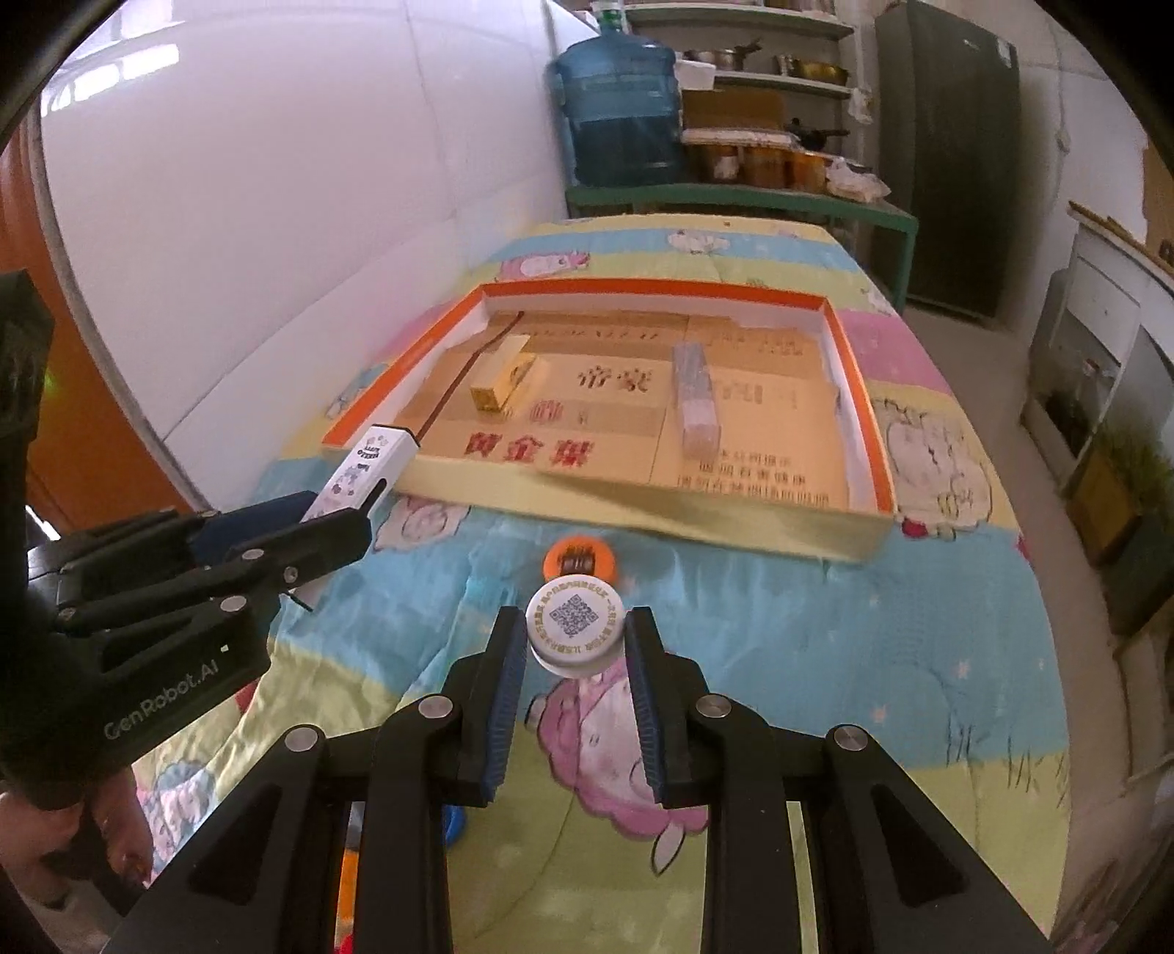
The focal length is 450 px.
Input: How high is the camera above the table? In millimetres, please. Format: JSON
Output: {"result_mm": 164}
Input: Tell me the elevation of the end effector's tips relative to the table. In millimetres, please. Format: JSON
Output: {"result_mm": 44}
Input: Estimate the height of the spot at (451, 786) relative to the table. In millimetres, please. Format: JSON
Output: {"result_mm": 87}
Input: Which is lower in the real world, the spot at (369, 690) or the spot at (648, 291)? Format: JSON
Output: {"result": "spot at (369, 690)"}
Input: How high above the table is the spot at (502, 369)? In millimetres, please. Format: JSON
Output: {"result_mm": 23}
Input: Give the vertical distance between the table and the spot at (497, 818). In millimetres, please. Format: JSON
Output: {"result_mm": 0}
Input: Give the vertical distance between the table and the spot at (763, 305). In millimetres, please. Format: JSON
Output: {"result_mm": 20}
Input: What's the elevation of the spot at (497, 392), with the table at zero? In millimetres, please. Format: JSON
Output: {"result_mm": 16}
